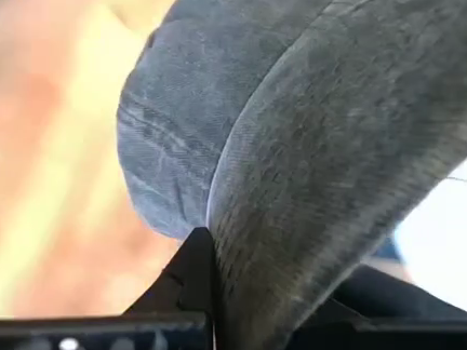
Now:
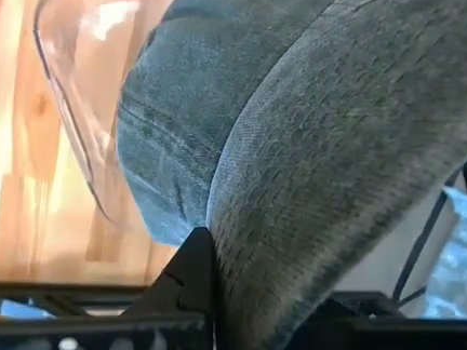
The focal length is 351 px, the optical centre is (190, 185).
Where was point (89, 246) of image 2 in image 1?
out of view
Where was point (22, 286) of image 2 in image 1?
out of view
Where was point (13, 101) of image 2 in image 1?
out of view
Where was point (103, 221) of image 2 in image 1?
hidden
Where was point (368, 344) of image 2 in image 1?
on the gripper
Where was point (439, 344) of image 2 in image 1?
on the gripper
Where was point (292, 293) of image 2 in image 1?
on the gripper
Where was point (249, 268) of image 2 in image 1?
on the gripper
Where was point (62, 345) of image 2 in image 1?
on the gripper
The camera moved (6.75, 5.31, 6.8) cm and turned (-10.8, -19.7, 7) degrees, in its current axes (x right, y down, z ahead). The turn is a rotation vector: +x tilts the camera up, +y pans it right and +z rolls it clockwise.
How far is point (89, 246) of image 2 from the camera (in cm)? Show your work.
Same point in image 1: out of view, so can't triangulate
Depth ≈ 38.7 cm
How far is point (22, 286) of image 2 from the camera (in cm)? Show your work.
Same point in image 1: out of view, so can't triangulate
Depth ≈ 37.4 cm
